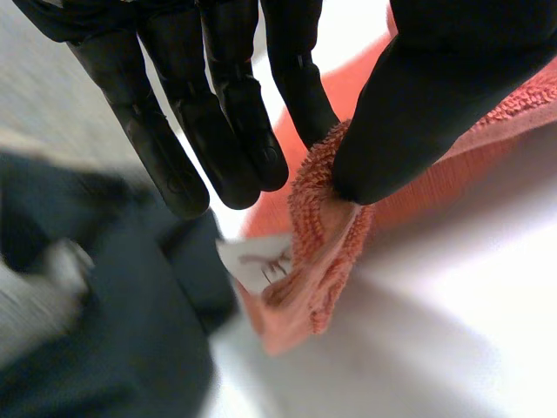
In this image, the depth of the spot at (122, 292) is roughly 17.7 cm.
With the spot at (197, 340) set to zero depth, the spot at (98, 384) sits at -4.1 cm.
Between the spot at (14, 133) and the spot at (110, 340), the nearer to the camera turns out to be the spot at (110, 340).
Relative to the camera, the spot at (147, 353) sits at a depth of 17.1 cm.
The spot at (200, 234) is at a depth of 24.8 cm.
